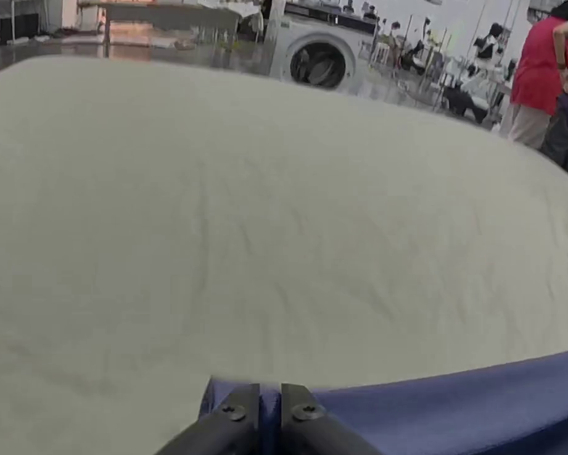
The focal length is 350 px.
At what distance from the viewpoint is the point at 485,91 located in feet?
14.96

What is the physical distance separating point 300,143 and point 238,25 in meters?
1.59

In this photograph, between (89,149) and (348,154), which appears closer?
(89,149)

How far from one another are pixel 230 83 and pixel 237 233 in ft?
2.06

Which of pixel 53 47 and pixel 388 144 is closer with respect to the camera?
pixel 388 144

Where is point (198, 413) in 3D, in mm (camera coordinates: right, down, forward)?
(-54, 119, 198)

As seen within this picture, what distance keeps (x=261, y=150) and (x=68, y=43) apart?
5384 millimetres

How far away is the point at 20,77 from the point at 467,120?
5417mm

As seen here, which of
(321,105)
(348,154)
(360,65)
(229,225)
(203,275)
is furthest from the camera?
(360,65)

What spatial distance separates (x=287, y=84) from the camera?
0.96 m

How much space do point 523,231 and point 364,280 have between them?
1.325 feet

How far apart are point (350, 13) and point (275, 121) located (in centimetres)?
167.0

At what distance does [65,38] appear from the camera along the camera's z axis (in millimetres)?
4337

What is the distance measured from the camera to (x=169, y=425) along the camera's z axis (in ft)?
0.61

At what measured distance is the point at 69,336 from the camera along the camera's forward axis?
21.3cm

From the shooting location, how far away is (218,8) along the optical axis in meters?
1.62

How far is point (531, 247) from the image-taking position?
1.635 ft

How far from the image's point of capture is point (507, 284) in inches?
15.61

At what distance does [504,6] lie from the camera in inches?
208.98

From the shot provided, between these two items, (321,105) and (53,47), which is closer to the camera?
(321,105)

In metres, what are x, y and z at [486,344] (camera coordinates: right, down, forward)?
(0.207, 0.117, 0.306)

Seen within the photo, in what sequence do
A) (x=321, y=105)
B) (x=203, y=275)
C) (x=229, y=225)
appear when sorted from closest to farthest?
(x=203, y=275)
(x=229, y=225)
(x=321, y=105)

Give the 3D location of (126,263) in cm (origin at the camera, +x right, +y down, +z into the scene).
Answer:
(-13.7, 3.1, 28.5)
